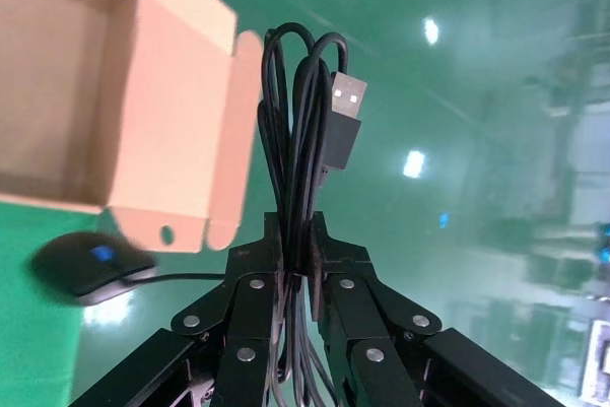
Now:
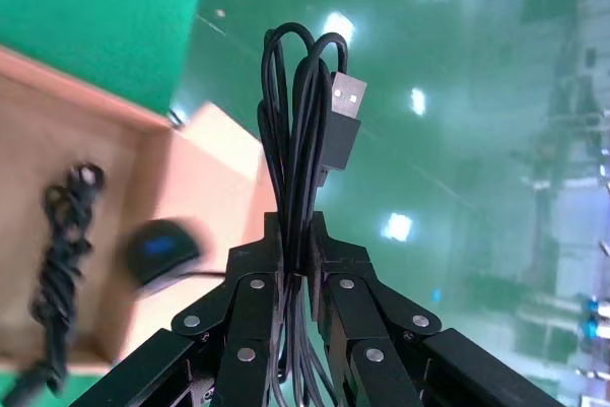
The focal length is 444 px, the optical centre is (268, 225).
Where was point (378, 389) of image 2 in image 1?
on the gripper
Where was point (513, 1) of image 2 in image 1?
out of view
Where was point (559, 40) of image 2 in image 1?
out of view
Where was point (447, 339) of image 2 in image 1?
on the gripper
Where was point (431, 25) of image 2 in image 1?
out of view
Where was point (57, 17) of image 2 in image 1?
out of view
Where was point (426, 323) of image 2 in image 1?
on the gripper
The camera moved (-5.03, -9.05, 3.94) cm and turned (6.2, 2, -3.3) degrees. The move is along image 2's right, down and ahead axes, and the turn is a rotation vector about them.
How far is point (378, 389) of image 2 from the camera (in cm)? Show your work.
Same point in image 1: it moves with the camera, so can't triangulate
Estimated depth ≈ 8.1 cm
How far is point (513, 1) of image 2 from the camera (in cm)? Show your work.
Same point in image 1: out of view, so can't triangulate
Estimated depth ≈ 253.1 cm
